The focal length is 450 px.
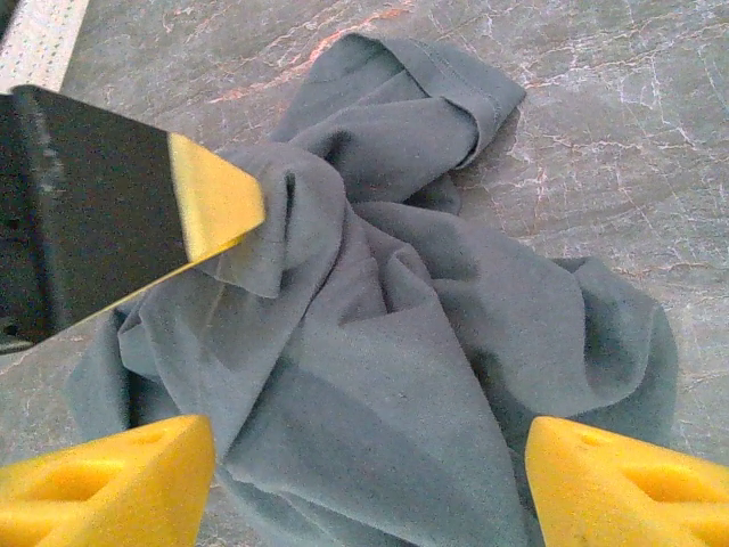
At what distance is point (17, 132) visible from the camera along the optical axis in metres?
0.108

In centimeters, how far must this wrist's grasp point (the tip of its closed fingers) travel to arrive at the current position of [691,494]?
5.5

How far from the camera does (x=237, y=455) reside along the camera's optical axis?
0.179 meters

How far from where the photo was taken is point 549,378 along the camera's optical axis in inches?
6.41

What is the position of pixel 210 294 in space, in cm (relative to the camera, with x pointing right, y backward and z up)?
(-6.8, -18.9, -1.1)

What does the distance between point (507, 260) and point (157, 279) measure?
126 millimetres

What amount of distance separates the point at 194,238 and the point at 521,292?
0.118 meters

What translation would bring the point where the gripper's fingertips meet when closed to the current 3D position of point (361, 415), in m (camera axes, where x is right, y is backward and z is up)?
(-0.003, -0.068, -0.017)

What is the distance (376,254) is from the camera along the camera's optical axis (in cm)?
18.5

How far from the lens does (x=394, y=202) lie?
0.234 metres

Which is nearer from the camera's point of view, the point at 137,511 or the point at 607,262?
the point at 137,511

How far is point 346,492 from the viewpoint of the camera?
159 millimetres

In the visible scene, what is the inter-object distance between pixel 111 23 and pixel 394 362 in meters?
0.490

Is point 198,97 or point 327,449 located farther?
point 198,97

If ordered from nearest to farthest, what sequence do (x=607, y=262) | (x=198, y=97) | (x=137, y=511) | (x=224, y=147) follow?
(x=137, y=511), (x=607, y=262), (x=224, y=147), (x=198, y=97)

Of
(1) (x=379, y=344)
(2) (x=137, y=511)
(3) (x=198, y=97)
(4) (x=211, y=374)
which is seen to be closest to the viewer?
(2) (x=137, y=511)

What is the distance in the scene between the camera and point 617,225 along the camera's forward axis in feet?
0.739

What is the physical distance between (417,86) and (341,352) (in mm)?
193

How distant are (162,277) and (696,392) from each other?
222 mm

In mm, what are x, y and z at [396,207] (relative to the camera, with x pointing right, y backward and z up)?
(14, -217, 30)

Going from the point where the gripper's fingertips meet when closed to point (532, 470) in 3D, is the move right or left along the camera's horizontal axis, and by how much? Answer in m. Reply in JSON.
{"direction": "right", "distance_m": 0.034}

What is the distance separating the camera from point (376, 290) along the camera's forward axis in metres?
0.172

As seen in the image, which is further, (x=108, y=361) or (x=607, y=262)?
(x=108, y=361)

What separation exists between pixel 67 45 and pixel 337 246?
459 mm

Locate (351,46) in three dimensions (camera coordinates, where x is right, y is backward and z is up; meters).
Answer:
(-0.012, -0.307, 0.155)

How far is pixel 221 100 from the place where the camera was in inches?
14.06

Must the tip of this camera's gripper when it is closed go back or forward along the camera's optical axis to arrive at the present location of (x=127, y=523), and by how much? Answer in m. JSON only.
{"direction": "back", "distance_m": 0.030}
